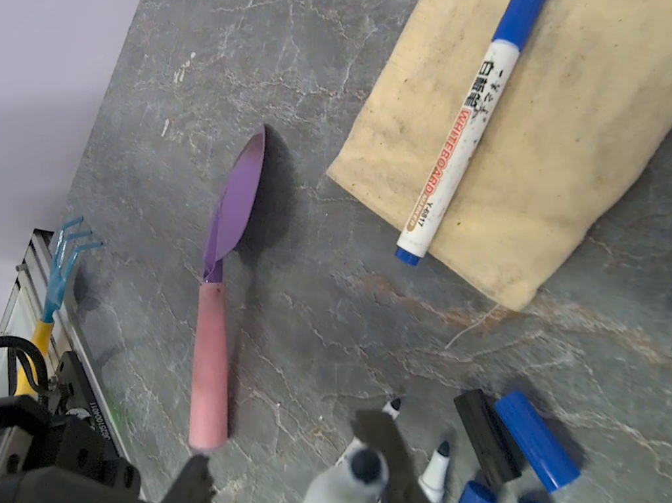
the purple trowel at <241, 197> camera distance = 0.287 metres
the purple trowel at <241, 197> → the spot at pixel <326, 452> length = 0.154 metres
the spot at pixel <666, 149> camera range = 0.180 metres
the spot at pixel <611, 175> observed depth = 0.178 metres
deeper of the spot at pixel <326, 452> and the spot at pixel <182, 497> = the spot at pixel <326, 452>
